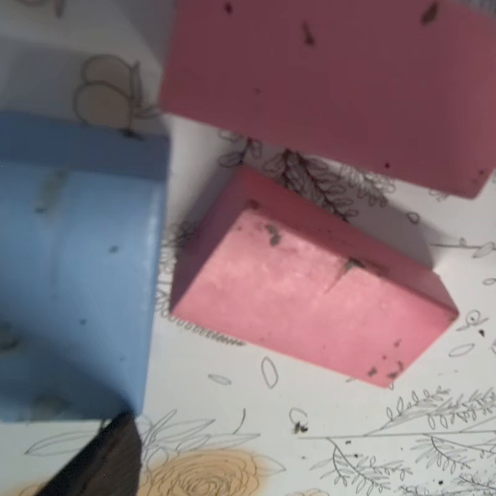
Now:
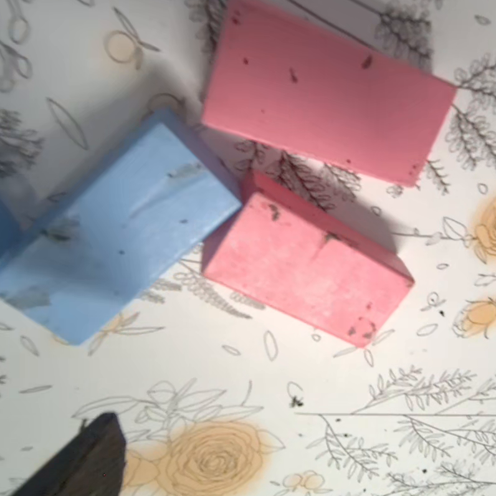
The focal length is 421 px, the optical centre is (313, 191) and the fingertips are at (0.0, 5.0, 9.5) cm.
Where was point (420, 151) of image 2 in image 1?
[492, 151]
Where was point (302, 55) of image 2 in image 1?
out of view
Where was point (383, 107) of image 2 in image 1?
[445, 86]
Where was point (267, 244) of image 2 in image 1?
[262, 276]
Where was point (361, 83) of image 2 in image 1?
[416, 47]
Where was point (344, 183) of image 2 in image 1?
[373, 183]
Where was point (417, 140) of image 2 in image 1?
[489, 136]
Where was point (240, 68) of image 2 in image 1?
[219, 19]
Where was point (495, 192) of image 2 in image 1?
out of view
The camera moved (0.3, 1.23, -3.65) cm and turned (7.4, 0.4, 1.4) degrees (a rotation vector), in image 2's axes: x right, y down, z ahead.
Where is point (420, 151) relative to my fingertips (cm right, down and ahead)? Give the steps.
In image 1: (492, 151)
Lens distortion: small
Without the rotation = (492, 151) rotated by (-7.4, -0.4, -1.4) degrees = (487, 201)
Disparity in x = 487 - 420 = 67 px
Pixels from centre = 487 - 313 = 174 px
Depth = (focal length * move right - pixels from centre * move ahead) / disparity = (421 * 0.3 - 174 * (-3.65)) / 67 = (126.3 - (-635.1)) / 67 = 761.4 / 67 = 11.4 cm
Right of the camera = (x - centre x) * depth / focal length = (420 - 313) * 11.4 / 421 = 2.9 cm
Down from the camera = (y - centre y) * depth / focal length = (151 - 191) * 11.4 / 421 = -1.1 cm
Offset = (right, down, depth) - fingertips = (2.9, -1.1, 11.4) - (0.0, 5.0, 9.5) = (2.9, -6.1, 1.9) cm
If I closed now, would that point be between the fingertips? no
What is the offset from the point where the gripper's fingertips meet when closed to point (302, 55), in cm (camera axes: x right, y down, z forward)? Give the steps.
In image 1: out of view, so can't triangulate
Depth ~ 9.7 cm
Right of the camera ~ -0.3 cm
Down from the camera ~ -2.9 cm
Offset = (right, down, depth) - fingertips = (-0.3, -2.9, 9.7) - (0.0, 5.0, 9.5) = (-0.3, -7.9, 0.2) cm
If I closed now, would that point be between the fingertips? no
